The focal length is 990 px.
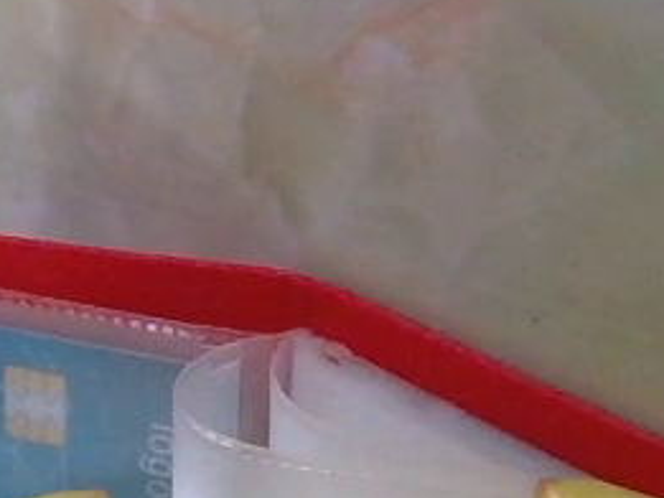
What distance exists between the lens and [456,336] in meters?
0.111

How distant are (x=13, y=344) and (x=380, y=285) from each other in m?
0.047

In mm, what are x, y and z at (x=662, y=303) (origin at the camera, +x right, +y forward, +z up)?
(31, 94, -5)

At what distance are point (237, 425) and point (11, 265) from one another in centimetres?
3.5

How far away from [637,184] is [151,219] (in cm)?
7.3

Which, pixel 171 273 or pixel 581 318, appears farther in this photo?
pixel 171 273

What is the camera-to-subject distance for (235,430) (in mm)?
114

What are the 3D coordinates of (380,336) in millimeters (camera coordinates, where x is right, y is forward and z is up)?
(5, 114, -10)

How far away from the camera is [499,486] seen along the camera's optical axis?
9.9 centimetres

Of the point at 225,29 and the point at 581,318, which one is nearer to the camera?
the point at 581,318

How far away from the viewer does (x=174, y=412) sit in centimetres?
12.3

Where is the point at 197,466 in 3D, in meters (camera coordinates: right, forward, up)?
(-0.015, 0.111, -0.024)

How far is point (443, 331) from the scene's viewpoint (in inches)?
4.40

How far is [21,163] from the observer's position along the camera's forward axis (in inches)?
6.30

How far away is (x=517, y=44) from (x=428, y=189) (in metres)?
0.020

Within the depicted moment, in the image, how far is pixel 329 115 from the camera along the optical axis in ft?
0.375

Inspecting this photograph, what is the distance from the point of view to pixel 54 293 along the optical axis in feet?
0.404

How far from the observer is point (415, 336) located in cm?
11.1

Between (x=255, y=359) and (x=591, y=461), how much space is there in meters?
0.039

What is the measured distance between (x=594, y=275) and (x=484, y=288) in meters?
0.013
